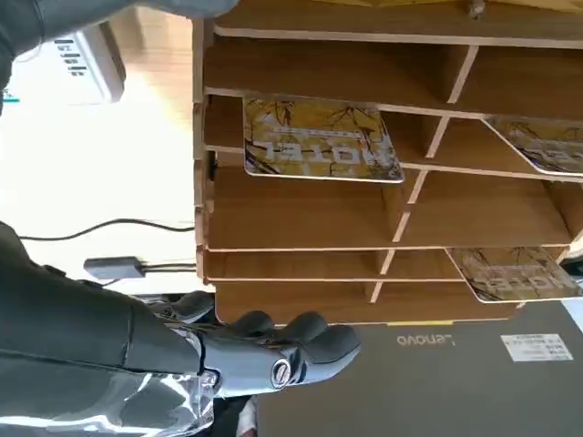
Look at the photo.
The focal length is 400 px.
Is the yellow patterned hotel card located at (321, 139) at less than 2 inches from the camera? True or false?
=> false
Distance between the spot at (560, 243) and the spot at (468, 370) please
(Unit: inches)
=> 9.0 inches
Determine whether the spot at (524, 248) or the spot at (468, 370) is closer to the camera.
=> the spot at (524, 248)
